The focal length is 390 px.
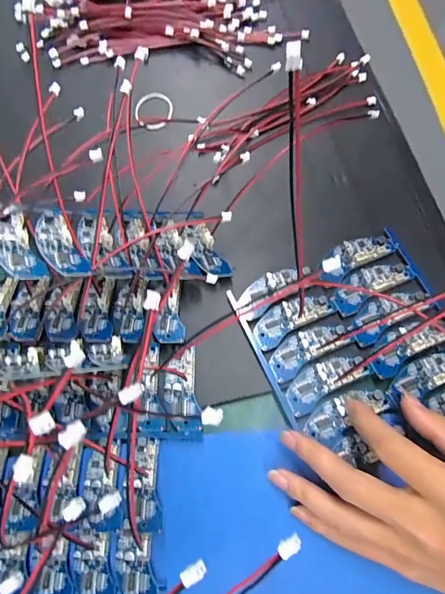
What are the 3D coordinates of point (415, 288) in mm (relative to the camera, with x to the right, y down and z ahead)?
(145, 1, 295)

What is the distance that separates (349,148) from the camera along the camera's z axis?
367 millimetres

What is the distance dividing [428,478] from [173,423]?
155 mm

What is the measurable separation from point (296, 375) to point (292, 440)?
0.051 m

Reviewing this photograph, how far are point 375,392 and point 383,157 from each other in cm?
21.1

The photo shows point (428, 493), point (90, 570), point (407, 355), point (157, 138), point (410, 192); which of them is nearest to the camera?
point (428, 493)

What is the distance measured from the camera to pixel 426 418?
22.5 cm

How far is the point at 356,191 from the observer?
34.8cm

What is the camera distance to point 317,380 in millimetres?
264

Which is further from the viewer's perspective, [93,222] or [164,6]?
[164,6]

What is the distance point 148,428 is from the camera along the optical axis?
25.3 centimetres

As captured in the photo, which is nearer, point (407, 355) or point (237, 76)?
point (407, 355)

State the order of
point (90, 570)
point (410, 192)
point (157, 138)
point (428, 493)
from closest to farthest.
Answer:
1. point (428, 493)
2. point (90, 570)
3. point (410, 192)
4. point (157, 138)

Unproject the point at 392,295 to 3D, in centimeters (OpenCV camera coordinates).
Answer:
(12.7, 0.5, 29.2)

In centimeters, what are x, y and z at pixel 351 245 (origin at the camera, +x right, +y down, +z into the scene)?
(10.2, -3.2, 31.7)

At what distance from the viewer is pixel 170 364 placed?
0.897ft

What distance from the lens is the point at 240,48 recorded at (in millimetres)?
430

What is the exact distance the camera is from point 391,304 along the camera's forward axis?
0.947 feet

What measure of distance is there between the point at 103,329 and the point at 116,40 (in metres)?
0.310

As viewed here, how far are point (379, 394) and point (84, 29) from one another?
17.37 inches

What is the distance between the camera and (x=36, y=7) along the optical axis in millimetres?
449

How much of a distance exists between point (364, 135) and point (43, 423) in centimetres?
36.2

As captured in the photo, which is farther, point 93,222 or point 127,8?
point 127,8
